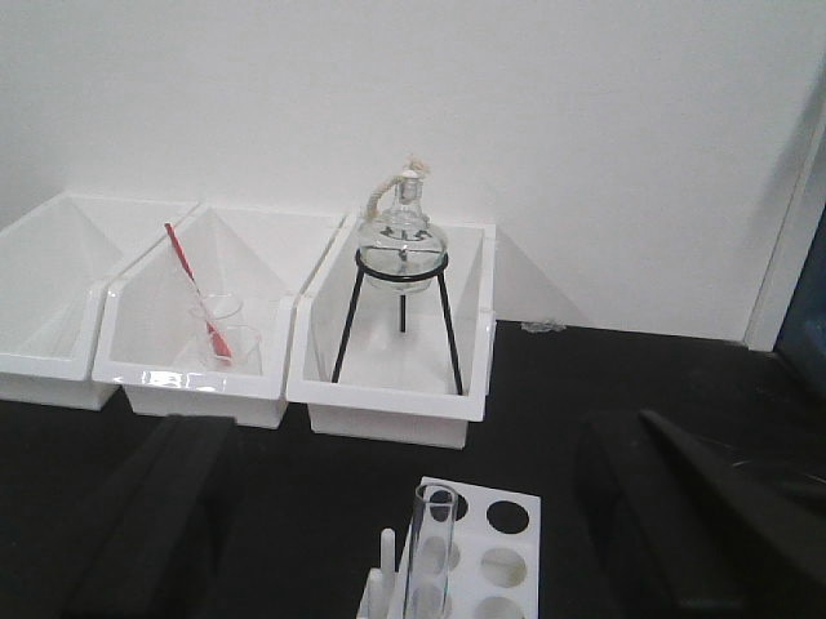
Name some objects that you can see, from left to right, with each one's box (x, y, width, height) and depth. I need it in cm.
1. white plastic bin: [0, 193, 195, 217]; 67.3 cm
2. white plastic bin: [93, 205, 250, 223]; 69.9 cm
3. red stick: [164, 223, 68, 136]; 62.3 cm
4. clear glass beaker: [190, 294, 71, 81]; 62.6 cm
5. white plastic bin: [287, 217, 209, 232]; 60.2 cm
6. black metal tripod stand: [332, 251, 131, 144]; 53.5 cm
7. white test tube rack: [356, 477, 185, 142]; 33.0 cm
8. glass alcohol burner: [359, 170, 88, 124]; 52.7 cm
9. clear glass beaker: [403, 484, 55, 135]; 33.9 cm

